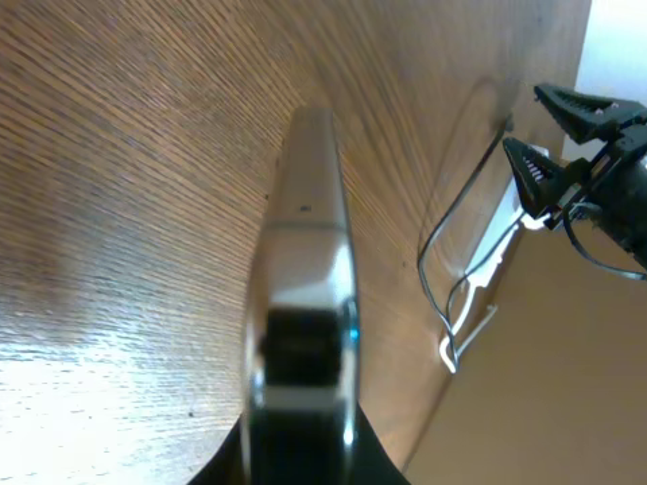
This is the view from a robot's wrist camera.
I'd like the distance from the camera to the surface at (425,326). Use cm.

Maybe 52.5 centimetres.

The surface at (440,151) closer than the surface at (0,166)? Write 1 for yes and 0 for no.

0

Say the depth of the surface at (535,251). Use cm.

It's about 95.8 centimetres away.

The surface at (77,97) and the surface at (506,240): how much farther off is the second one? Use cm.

About 48.6 centimetres.

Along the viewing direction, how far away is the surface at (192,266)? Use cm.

Approximately 16.7 centimetres.

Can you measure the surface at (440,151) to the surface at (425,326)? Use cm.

Around 25.6 centimetres, point to point.

